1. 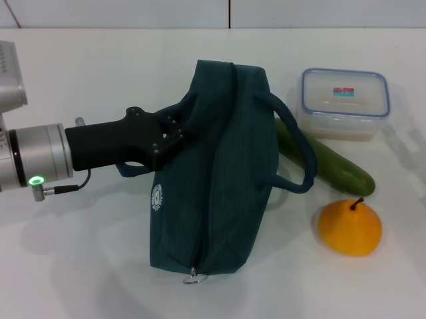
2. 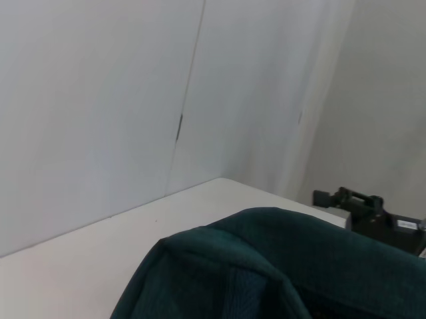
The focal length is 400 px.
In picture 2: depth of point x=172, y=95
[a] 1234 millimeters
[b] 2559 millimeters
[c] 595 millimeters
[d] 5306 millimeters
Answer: [c] 595 millimeters
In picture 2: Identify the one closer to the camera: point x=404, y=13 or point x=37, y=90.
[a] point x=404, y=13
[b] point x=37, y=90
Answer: [b] point x=37, y=90
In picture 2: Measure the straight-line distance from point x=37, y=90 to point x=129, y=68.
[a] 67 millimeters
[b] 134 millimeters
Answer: [b] 134 millimeters
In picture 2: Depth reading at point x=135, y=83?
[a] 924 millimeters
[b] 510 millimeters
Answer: [b] 510 millimeters
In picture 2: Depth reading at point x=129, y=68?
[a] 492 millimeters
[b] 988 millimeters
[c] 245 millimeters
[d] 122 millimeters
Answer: [a] 492 millimeters
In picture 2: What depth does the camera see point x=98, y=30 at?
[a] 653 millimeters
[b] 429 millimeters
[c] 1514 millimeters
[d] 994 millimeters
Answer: [b] 429 millimeters
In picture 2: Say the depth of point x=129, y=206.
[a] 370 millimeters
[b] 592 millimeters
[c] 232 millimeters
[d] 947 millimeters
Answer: [b] 592 millimeters
